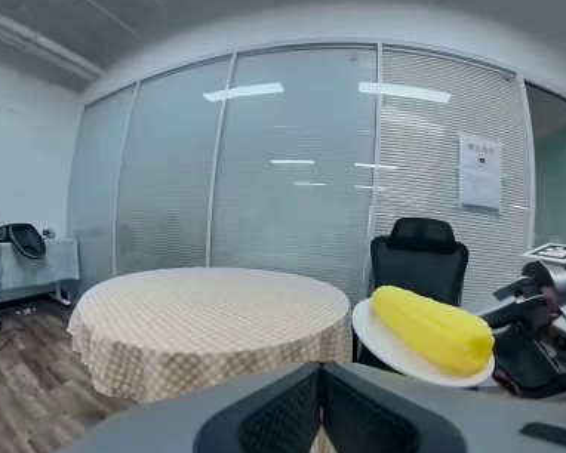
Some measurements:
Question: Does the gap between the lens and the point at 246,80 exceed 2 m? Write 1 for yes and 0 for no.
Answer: 0

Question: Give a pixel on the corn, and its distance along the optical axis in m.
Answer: 431,329, 0.14 m

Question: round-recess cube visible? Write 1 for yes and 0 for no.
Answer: 0

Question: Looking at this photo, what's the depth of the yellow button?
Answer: no yellow button visible

